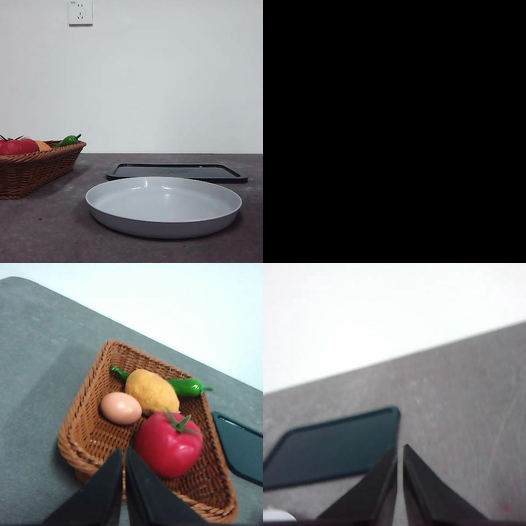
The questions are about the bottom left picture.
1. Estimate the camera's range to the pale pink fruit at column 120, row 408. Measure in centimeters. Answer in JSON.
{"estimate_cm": 33.0}
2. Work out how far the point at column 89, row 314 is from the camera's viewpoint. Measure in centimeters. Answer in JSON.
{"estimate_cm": 67.4}
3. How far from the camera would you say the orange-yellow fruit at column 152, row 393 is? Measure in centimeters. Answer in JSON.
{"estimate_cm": 36.5}
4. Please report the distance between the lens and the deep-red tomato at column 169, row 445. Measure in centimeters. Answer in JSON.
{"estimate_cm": 27.1}
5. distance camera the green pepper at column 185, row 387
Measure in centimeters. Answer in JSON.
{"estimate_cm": 42.4}
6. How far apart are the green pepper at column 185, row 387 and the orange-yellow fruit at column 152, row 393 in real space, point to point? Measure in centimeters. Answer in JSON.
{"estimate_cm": 8.6}
